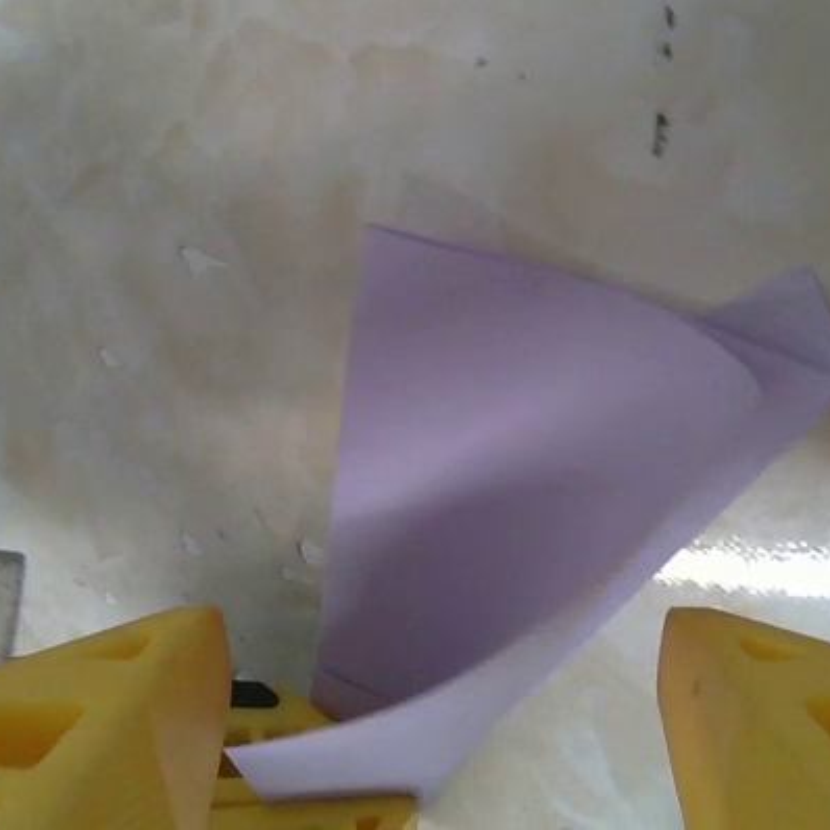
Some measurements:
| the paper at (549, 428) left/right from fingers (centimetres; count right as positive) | 1.8 |
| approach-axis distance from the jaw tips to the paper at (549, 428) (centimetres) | 5.0 |
